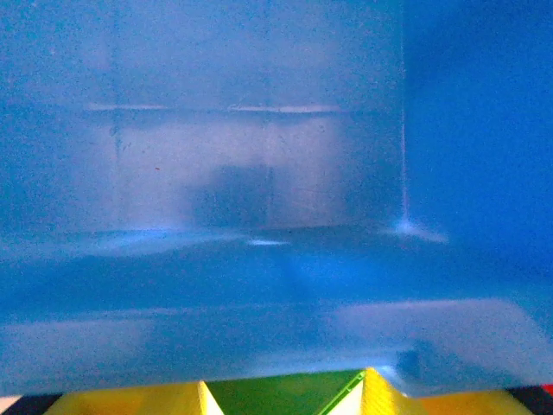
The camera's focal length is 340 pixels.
From where this photo was taken, how far away is the spot at pixel (480, 382)? (in cm) A rough figure will do. Answer: 5
8 cm — is the spot at pixel (411, 379) closer than that to the camera? Answer: yep
Please tell me the depth of the spot at pixel (232, 331) as seen from the camera. (in cm) A rough figure will do. Answer: 5
Give the 3D distance separating the spot at pixel (425, 337) and the spot at pixel (481, 370). (in cm) A rough figure will do. Answer: 1
What depth would a depth sensor at the camera report for the spot at pixel (353, 332)? (in cm) A rough figure will do. Answer: 5
